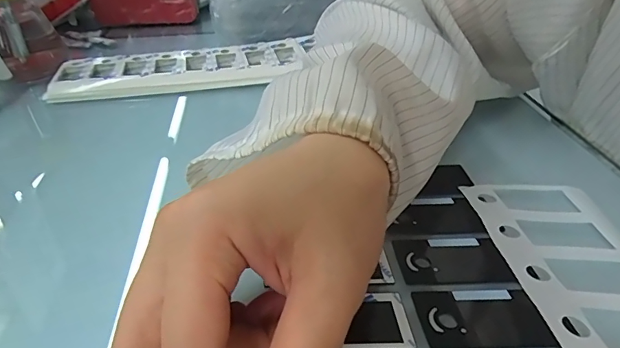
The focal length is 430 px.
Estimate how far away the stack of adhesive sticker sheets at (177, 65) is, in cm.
40.3
